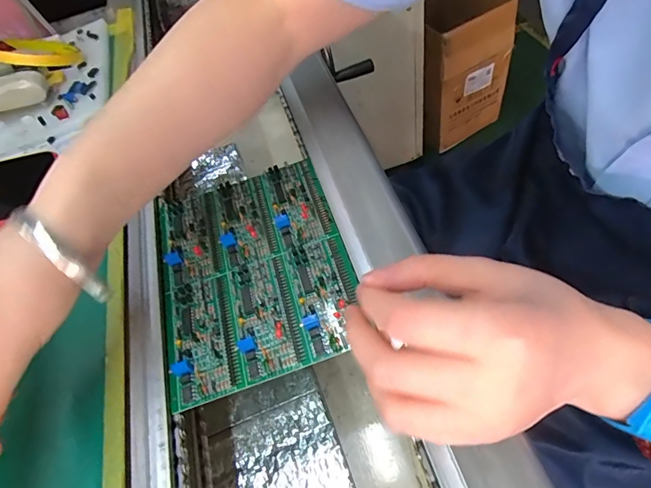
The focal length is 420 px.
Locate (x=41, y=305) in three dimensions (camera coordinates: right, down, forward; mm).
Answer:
(-126, 27, 193)

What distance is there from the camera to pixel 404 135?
115.3cm

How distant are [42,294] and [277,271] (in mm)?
133

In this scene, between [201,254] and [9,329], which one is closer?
[9,329]

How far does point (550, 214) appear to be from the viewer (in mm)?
412

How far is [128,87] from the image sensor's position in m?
0.232

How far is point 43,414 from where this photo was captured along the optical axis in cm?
25.1

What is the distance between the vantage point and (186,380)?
0.834ft

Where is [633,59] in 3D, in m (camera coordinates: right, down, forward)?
(0.152, -0.091, 0.199)

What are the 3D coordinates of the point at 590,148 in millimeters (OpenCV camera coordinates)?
(159, -57, 244)

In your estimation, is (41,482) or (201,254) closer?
(41,482)

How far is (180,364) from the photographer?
0.832ft

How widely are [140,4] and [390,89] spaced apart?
2.043 ft

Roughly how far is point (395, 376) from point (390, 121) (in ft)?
3.349

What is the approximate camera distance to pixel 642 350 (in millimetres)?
173

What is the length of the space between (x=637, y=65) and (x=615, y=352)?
0.455 ft

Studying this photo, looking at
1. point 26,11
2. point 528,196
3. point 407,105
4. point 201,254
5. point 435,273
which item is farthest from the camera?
point 407,105

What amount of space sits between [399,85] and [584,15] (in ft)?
2.811

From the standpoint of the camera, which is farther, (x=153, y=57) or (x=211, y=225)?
(x=211, y=225)

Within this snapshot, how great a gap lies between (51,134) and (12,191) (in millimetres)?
66

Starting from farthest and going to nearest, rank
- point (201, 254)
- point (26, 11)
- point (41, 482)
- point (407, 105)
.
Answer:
point (407, 105), point (26, 11), point (201, 254), point (41, 482)

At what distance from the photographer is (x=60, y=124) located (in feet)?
1.331

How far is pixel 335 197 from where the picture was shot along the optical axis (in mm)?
306
